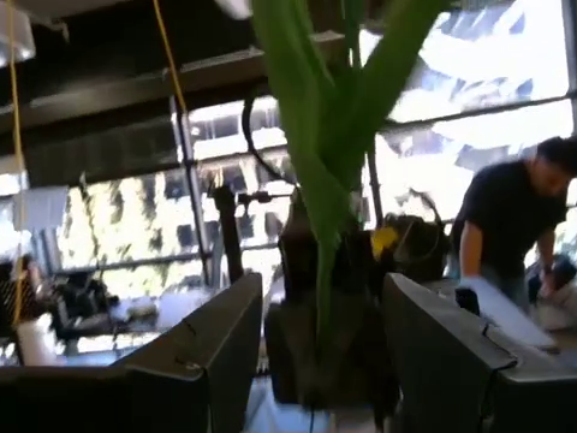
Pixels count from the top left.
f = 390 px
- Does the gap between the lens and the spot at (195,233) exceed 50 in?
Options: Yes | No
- Yes
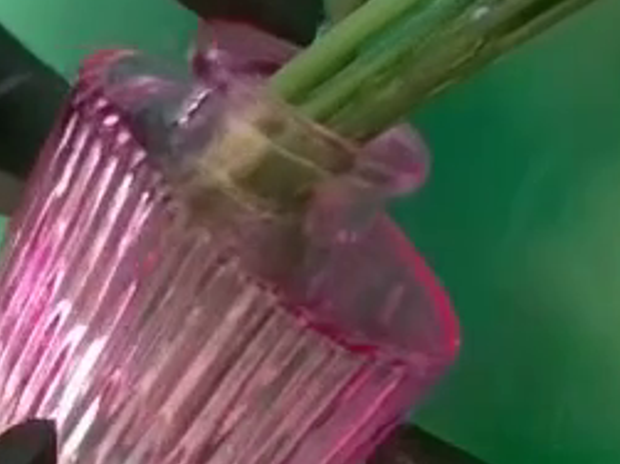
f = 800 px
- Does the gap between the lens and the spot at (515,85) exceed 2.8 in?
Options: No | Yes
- Yes
